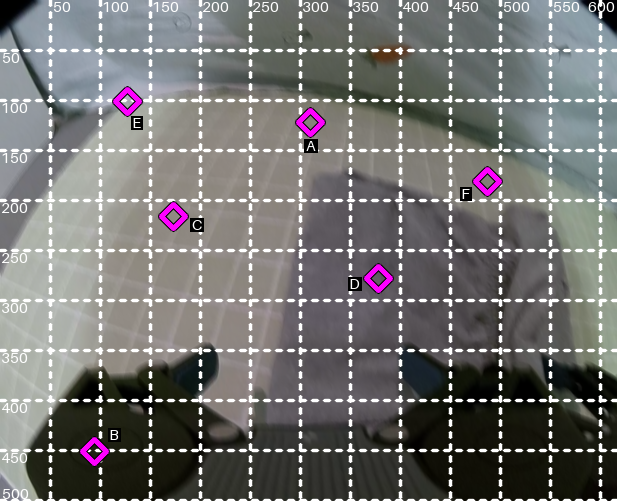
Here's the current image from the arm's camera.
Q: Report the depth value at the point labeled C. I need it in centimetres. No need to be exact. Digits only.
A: 27
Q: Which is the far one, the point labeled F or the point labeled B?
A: point labeled F
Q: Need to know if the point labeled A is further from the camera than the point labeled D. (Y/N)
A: Y
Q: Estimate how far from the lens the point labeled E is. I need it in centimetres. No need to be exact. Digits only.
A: 39
